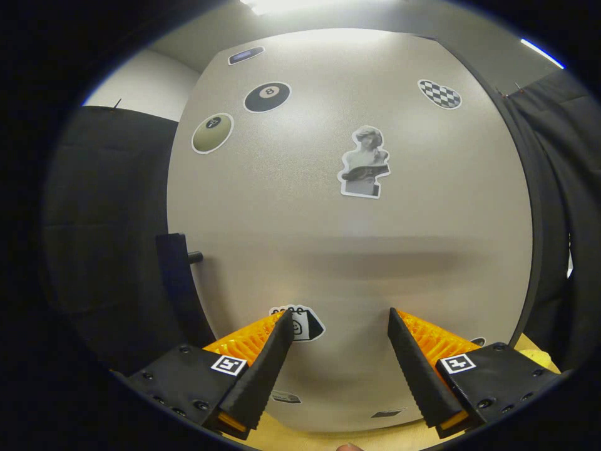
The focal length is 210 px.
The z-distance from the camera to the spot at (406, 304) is 4.8 inches.
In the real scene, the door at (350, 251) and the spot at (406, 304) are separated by 2.5 inches, point to point.
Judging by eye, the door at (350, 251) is 5.1 inches from the camera.
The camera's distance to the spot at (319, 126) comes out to 5.3 inches.
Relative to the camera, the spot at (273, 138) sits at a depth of 5.5 inches.
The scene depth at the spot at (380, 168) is 5.0 inches.
